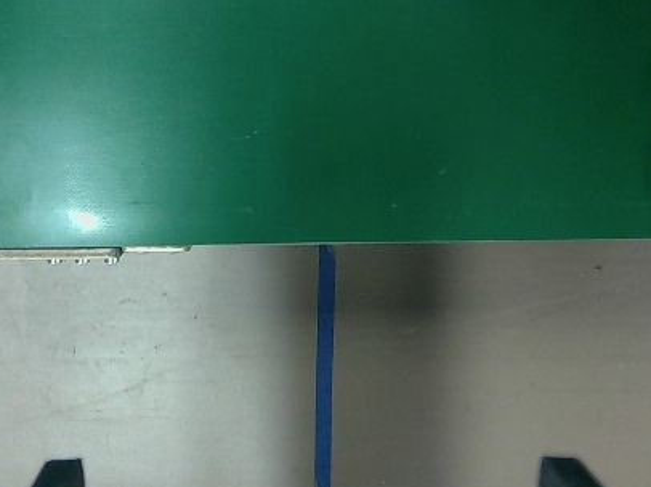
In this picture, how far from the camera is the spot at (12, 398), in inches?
17.3 in
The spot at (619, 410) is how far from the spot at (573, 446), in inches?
1.4 in
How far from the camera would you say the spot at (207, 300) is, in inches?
17.3 in
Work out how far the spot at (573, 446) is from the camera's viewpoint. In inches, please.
18.8 in
